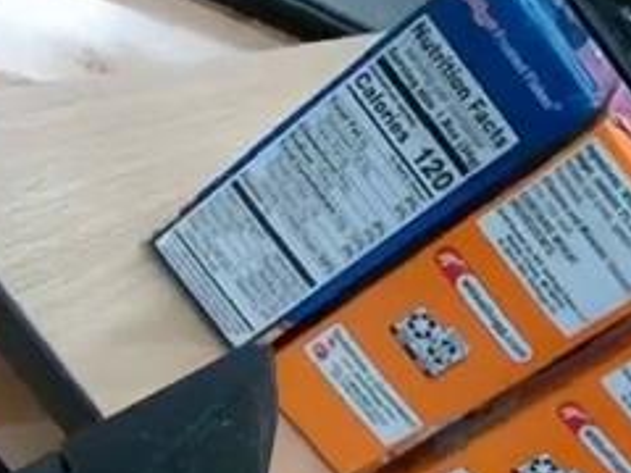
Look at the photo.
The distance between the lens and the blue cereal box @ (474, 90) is 7 inches.
